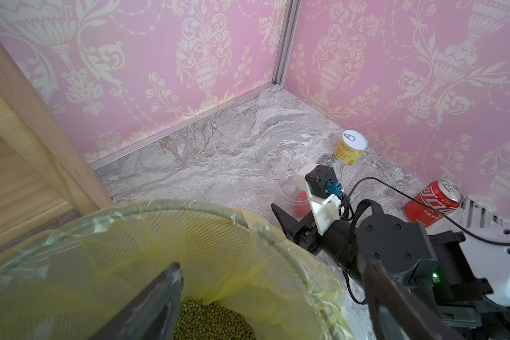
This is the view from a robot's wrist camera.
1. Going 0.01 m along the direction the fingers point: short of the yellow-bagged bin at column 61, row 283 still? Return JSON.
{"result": true}
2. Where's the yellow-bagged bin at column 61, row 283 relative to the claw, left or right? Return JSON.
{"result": "left"}
